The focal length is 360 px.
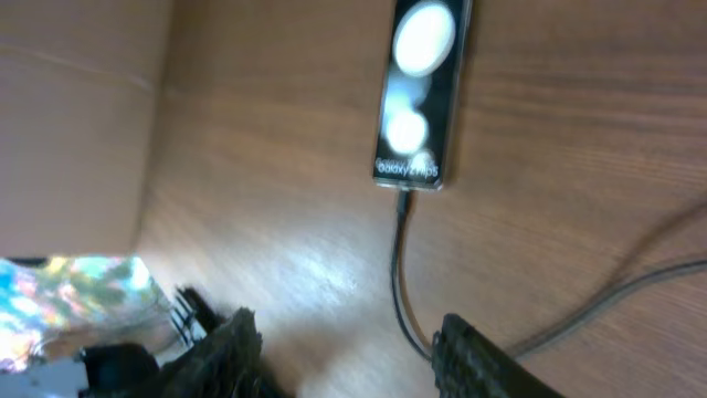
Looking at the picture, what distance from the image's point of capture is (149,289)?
2341 millimetres

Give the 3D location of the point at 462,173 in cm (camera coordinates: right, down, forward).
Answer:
(8.1, -1.8, 25.9)

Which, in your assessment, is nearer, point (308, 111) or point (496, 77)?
point (496, 77)

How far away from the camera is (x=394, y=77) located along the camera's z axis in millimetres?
306

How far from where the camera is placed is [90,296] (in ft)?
7.007

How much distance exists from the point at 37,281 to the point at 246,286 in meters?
2.218

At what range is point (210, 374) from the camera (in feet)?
0.215

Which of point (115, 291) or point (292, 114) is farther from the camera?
point (115, 291)

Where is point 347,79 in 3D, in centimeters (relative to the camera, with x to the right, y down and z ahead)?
(-0.3, -11.9, 35.8)

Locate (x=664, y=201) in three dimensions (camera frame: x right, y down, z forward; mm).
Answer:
(158, 2, 178)

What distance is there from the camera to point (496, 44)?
0.249 metres

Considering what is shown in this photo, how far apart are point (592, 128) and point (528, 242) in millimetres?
75

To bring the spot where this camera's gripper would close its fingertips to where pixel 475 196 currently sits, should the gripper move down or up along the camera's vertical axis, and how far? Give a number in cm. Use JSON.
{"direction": "up", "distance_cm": 3.6}

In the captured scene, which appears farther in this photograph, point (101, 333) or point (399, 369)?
point (101, 333)

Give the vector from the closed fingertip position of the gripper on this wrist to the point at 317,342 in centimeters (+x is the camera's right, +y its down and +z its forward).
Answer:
(-3.2, 10.8, 26.0)

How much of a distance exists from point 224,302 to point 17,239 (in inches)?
21.50

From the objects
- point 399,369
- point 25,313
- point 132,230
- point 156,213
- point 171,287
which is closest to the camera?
point 399,369

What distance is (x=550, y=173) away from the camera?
217mm

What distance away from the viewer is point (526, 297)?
0.724 ft

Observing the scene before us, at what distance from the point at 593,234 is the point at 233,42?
1.786 ft

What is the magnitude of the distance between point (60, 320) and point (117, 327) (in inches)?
11.73

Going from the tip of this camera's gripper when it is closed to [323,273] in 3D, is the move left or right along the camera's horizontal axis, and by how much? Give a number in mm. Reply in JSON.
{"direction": "left", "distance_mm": 27}

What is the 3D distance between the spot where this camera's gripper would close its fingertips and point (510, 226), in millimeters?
173

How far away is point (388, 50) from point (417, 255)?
0.180 metres

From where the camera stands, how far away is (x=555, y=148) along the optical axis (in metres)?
0.216

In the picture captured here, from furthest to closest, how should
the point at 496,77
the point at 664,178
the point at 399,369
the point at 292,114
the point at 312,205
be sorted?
1. the point at 292,114
2. the point at 312,205
3. the point at 399,369
4. the point at 496,77
5. the point at 664,178

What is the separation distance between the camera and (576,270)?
0.666 feet
